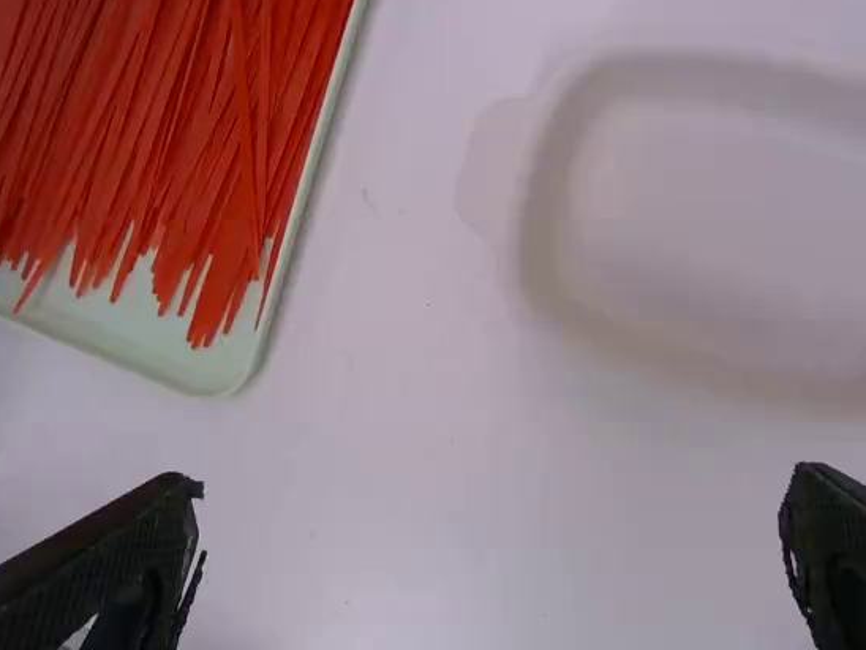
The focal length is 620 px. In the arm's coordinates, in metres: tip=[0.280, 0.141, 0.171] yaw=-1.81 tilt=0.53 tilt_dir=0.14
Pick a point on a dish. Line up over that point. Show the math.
Dish: pixel (534, 207)
Spot straight below the gripper: (587, 367)
Gap right in the image: about -0.024 m
Gap up in the image: about 0.076 m
Image right, in the arm's axes = (cos(yaw), sin(yaw)) = (cos(-1.81), sin(-1.81)) = (-0.237, -0.972)
Image up, in the arm's axes = (-sin(yaw), cos(yaw)) = (0.972, -0.237)
Move = gap right * image right + gap up * image up = -0.024 * (-0.237, -0.972) + 0.076 * (0.972, -0.237) = (0.080, 0.005) m
Goal = tip + move = (0.280, 0.141) + (0.080, 0.005) = (0.360, 0.146) m
Distance to move = sqrt(0.080^2 + 0.005^2) = 0.080 m
Lined up before the move (within 0.02 m)? 0.080 >= 0.02, so no
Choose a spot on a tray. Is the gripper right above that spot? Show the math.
Tray: pixel (218, 366)
Spot straight below the gripper: (587, 367)
Gap right in the image: about -0.199 m
Gap up in the image: about -0.003 m
Image right, in the arm's axes = (cos(yaw), sin(yaw)) = (cos(-1.81), sin(-1.81)) = (-0.237, -0.972)
Image up, in the arm's axes = (-sin(yaw), cos(yaw)) = (0.972, -0.237)
Move = gap right * image right + gap up * image up = -0.199 * (-0.237, -0.972) + (-0.003) * (0.972, -0.237) = (0.044, 0.194) m
Goal = tip + move = (0.280, 0.141) + (0.044, 0.194) = (0.324, 0.335) m
Distance to move = sqrt(0.044^2 + 0.194^2) = 0.199 m
Lined up (within 0.02 m)? 0.199 >= 0.02, so no
